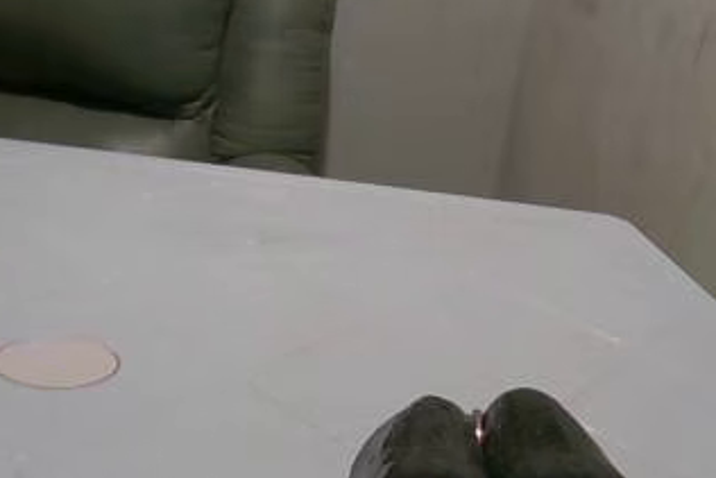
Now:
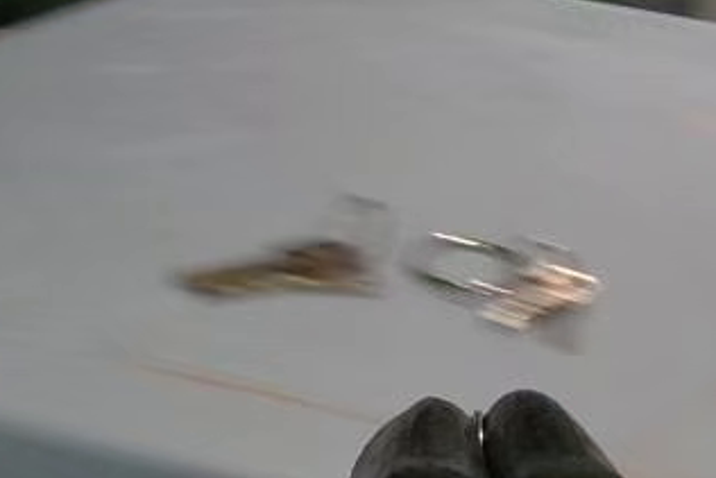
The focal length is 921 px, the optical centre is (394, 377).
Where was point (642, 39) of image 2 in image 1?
[106, 203]
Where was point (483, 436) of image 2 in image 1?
on the gripper
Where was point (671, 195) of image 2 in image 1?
out of view
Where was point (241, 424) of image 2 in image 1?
out of view
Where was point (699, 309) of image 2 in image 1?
out of view
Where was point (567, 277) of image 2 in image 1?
out of view
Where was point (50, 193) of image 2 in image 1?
out of view
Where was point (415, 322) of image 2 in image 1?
out of view
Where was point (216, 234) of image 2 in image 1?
out of view
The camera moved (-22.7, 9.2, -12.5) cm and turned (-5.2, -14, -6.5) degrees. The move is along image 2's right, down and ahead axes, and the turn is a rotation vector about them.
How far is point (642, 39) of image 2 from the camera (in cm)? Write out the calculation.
Match in image 1: (106, 203)
Lens distortion: small
Without the rotation = (106, 203) rotated by (5.2, 14, 6.5) degrees = (361, 105)
Disparity in x = 361 - 642 = -281 px
Pixels from centre = 361 - 394 = -33 px
Depth = (focal length × move right - pixels from centre × move ahead) / disparity = (921 × (-22.7) - (-33) × (-12.5)) / (-281) = (-20906.7 - 412.5) / (-281) = -21319.2 / (-281) = 75.9 cm
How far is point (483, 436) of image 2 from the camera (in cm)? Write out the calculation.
Match in image 1: it moves with the camera, so can't triangulate
Depth by eye ≈ 9.5 cm
